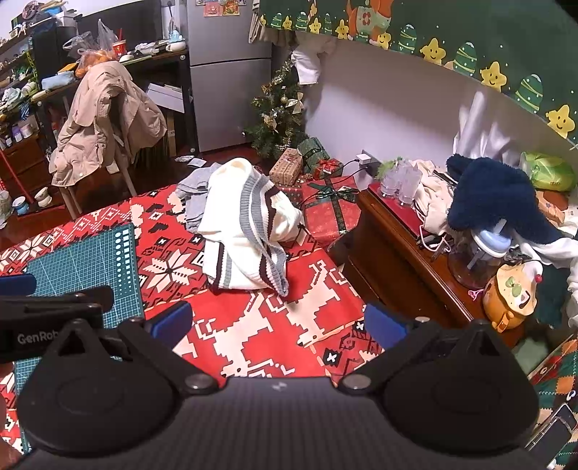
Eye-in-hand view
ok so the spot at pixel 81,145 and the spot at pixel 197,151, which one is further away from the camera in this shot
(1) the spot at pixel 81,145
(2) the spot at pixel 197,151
(2) the spot at pixel 197,151
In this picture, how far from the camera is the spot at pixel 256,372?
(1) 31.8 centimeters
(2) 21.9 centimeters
(1) 31.8 centimeters
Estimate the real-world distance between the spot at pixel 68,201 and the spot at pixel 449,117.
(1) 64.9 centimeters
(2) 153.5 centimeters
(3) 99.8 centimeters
(2) 153.5 centimeters
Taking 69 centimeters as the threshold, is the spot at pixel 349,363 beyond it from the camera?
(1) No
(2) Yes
(1) No
